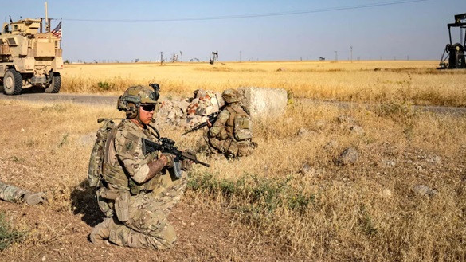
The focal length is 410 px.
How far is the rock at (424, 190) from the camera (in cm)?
581.2
